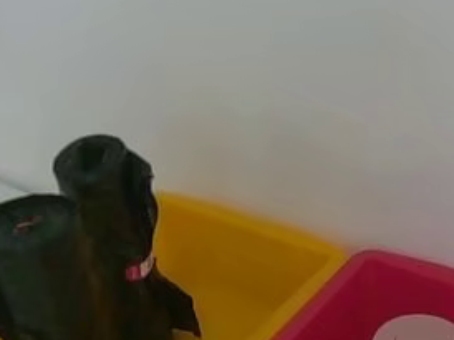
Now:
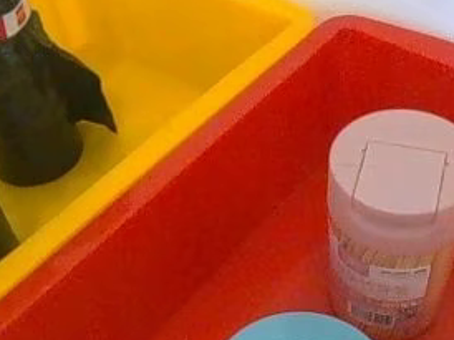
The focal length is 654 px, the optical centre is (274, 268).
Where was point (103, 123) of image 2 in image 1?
[190, 330]
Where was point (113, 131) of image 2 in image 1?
[198, 337]
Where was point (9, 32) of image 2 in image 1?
[142, 273]
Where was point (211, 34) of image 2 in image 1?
[269, 264]
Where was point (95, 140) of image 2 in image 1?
out of view
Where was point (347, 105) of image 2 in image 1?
[372, 310]
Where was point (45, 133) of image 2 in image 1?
out of view
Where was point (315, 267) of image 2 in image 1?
out of view
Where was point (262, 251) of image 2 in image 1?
out of view
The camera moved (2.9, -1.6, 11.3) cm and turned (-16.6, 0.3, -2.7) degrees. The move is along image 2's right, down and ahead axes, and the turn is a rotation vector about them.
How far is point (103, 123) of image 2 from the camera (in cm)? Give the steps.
Match in image 1: (190, 330)
Lens distortion: small
Corrected for the turn = (190, 330) rotated by (16.6, -0.3, 2.7) degrees = (187, 135)
Disparity in x = 187 - 103 = 84 px
Pixels from centre = 187 - 274 = -87 px
Depth = (focal length * move right - pixels from centre * move ahead) / disparity = (654 * 2.9 - (-87) * 11.3) / 84 = (1896.6 - (-983.1)) / 84 = 2879.7 / 84 = 34.3 cm
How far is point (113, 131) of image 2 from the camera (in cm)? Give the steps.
Match in image 1: (198, 337)
Lens distortion: small
Corrected for the turn = (198, 337) rotated by (16.6, -0.3, 2.7) degrees = (195, 142)
Disparity in x = 195 - 113 = 82 px
Pixels from centre = 195 - 274 = -79 px
Depth = (focal length * move right - pixels from centre * move ahead) / disparity = (654 * 2.9 - (-79) * 11.3) / 82 = (1896.6 - (-892.7)) / 82 = 2789.3 / 82 = 34.0 cm
